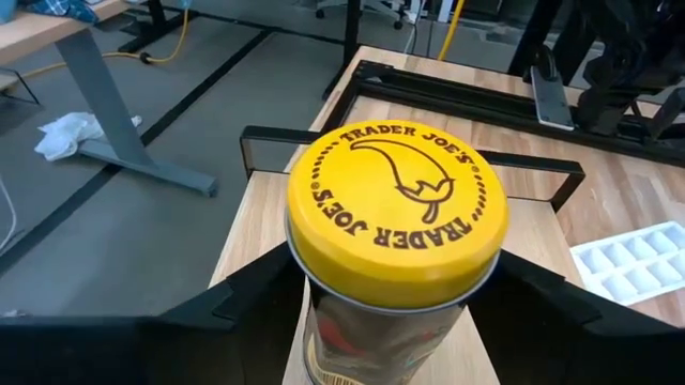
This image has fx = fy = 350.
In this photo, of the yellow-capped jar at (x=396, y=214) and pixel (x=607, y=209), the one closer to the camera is the yellow-capped jar at (x=396, y=214).
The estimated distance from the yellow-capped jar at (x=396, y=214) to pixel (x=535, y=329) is 0.1 ft.
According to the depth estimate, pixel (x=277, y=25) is 9.2 ft from the camera.
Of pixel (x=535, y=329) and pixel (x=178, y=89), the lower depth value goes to pixel (x=535, y=329).
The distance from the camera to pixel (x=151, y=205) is 4.9 ft.
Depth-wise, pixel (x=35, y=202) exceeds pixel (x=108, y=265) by 0.7 ft.
